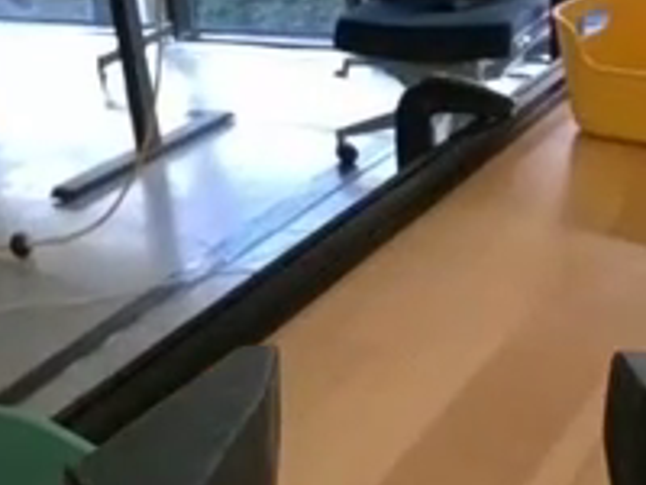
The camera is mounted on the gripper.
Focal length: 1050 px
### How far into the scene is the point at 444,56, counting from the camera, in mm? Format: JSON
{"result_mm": 2709}

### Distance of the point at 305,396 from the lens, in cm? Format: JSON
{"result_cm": 44.2}

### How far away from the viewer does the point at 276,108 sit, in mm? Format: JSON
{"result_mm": 3648}

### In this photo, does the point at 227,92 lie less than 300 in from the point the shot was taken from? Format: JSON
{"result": true}

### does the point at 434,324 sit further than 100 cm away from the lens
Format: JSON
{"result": false}

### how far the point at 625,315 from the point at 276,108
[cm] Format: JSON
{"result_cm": 322.3}

